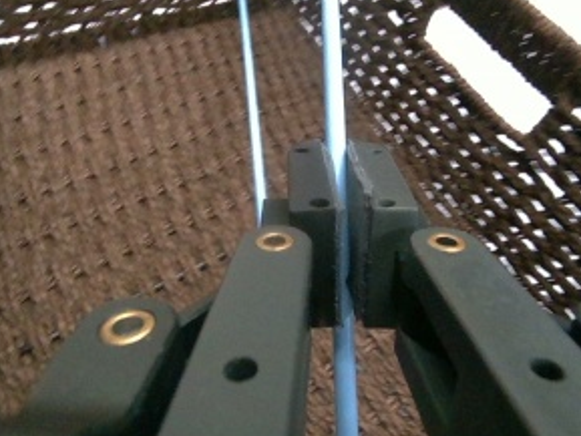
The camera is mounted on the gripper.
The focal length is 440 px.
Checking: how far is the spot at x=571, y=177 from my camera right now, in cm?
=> 19.4
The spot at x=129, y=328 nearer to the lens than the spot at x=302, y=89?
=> Yes.
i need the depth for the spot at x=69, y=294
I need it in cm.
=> 20.3
